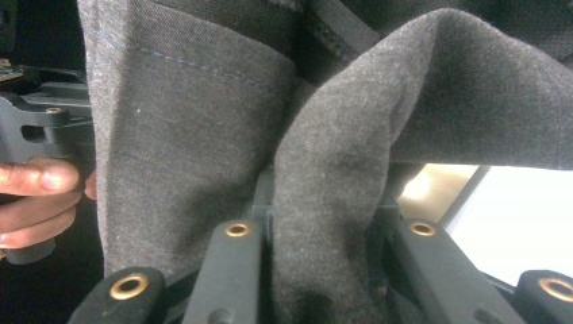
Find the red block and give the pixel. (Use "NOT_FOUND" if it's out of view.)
NOT_FOUND

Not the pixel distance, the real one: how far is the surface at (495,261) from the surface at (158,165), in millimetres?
224 mm

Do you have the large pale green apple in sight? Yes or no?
No

